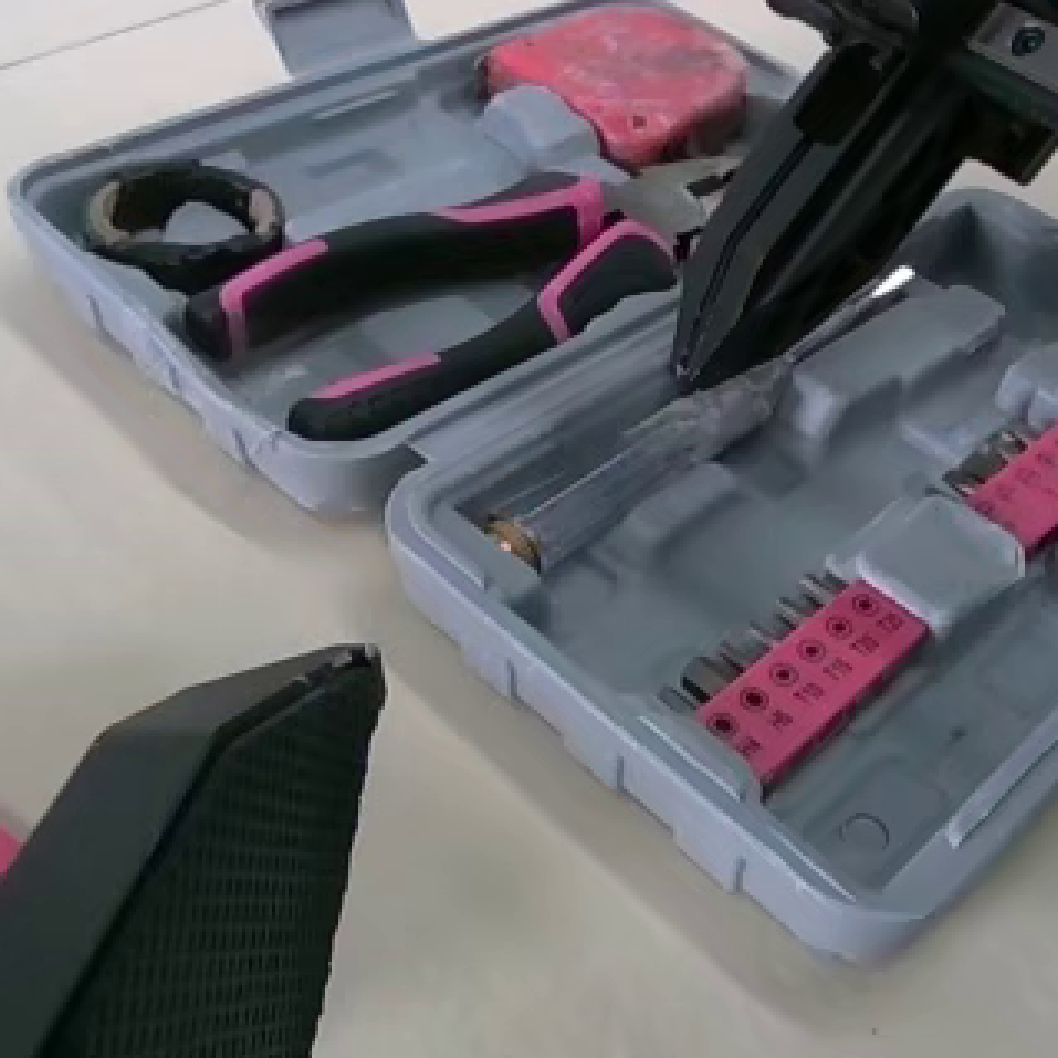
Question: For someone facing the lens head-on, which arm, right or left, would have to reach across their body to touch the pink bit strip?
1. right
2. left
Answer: 1. right

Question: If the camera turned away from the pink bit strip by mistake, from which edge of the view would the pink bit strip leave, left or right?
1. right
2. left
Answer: 1. right

